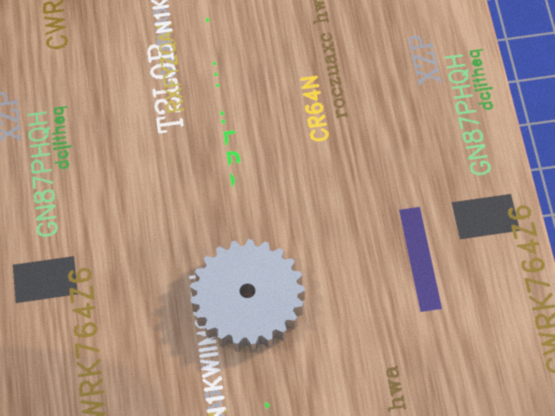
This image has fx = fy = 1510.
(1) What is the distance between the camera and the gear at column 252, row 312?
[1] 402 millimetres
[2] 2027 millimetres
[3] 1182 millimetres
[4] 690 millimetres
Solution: [4] 690 millimetres
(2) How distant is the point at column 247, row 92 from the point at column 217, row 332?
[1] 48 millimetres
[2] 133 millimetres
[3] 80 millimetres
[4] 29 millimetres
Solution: [2] 133 millimetres
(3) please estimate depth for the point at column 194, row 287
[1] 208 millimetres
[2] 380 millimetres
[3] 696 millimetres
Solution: [3] 696 millimetres
